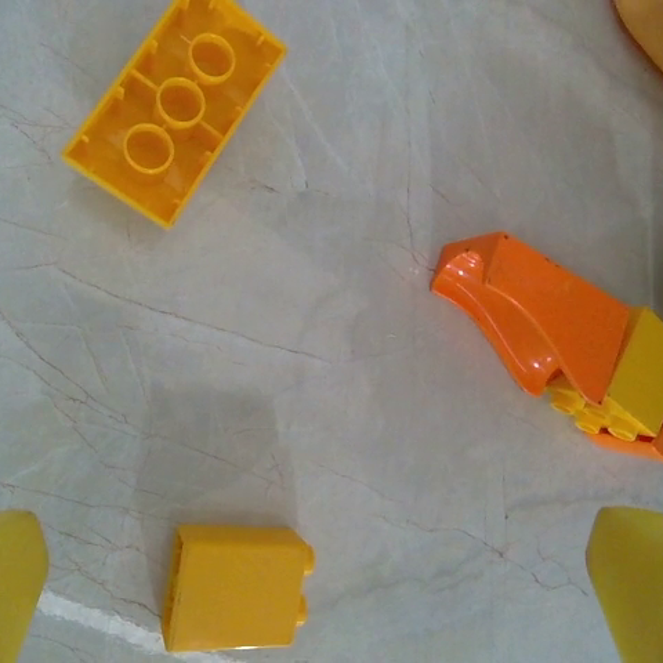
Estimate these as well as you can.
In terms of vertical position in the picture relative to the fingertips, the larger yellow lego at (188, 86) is further up.
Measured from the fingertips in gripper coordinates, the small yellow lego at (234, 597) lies 23 millimetres to the left, 65 millimetres down and 39 millimetres forward.
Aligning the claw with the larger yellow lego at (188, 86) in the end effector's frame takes 34 millimetres to the left and 68 millimetres up.
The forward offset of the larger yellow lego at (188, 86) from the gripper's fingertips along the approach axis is 92 millimetres.
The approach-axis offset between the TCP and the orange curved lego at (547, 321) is 96 millimetres.
